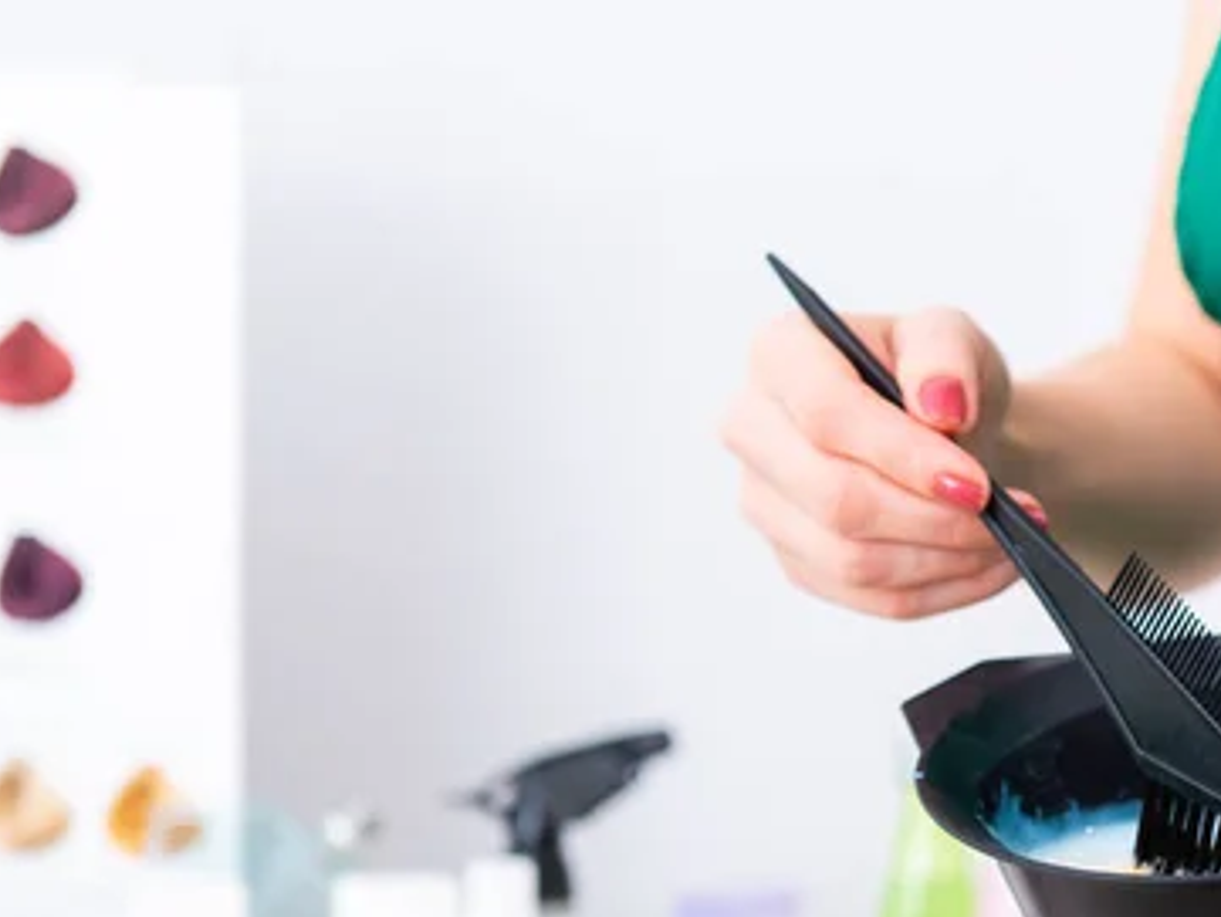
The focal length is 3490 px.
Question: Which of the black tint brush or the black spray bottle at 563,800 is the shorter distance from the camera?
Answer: Looking at the black tint brush and the black spray bottle at 563,800, what sits nearer the lens is the black tint brush.

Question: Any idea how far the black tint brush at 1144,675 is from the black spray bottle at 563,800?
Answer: The distance from the black tint brush at 1144,675 to the black spray bottle at 563,800 is 59 centimeters.

